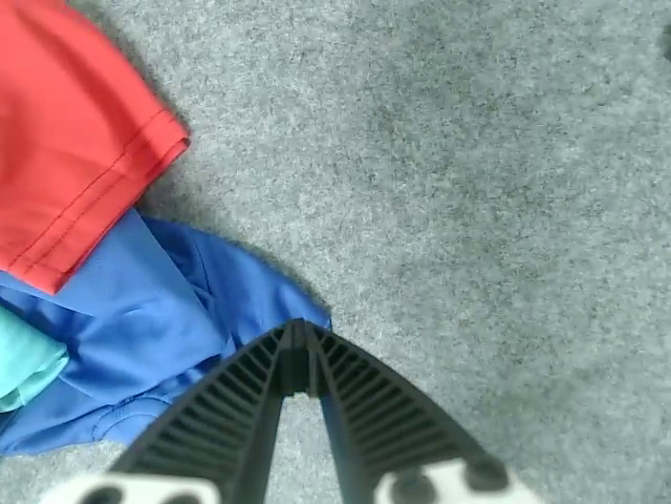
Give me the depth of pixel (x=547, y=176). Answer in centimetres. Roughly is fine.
about 25 centimetres
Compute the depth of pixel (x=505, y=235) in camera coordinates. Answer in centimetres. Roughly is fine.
about 25 centimetres
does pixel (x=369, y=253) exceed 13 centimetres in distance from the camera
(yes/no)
yes
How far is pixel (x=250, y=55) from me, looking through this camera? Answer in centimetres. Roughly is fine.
about 25 centimetres
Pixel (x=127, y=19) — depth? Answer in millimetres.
about 251 millimetres
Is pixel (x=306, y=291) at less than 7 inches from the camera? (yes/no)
no
